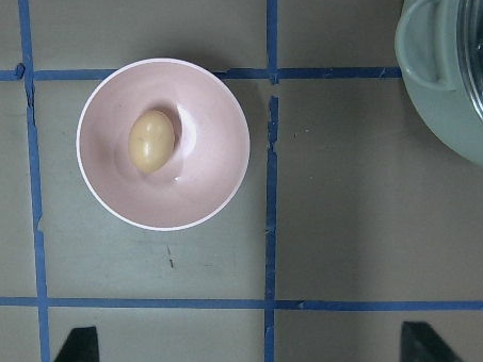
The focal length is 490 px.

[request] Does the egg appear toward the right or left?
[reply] left
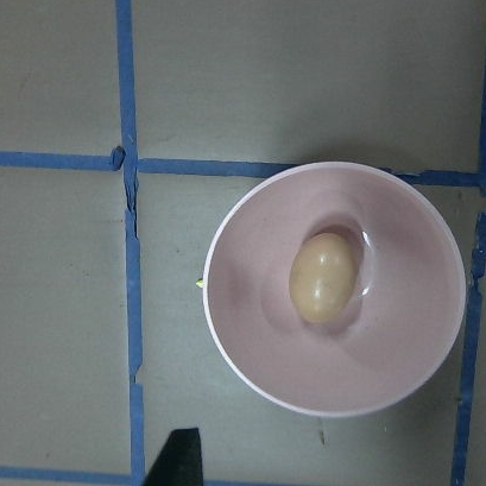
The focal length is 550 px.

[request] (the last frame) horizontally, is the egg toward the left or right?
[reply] right
